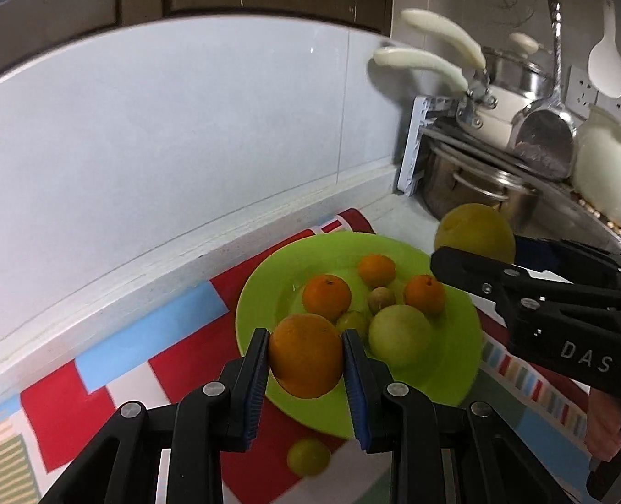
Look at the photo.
[INFO] lens-to-spot at 162,412 distance: 64 millimeters.
[INFO] deeper of the spot at 289,381 and the spot at 255,287: The spot at 255,287.
[INFO] the spot at 200,380 z-depth: 194 millimeters.
[INFO] distance from the spot at 289,381 to the spot at 162,412: 48 millimeters.
[INFO] camera depth of the spot at 261,67: 202 millimeters.
[INFO] depth of the spot at 426,412: 63 millimeters.
[INFO] sensor-to-spot at 511,206 distance: 304 millimeters.
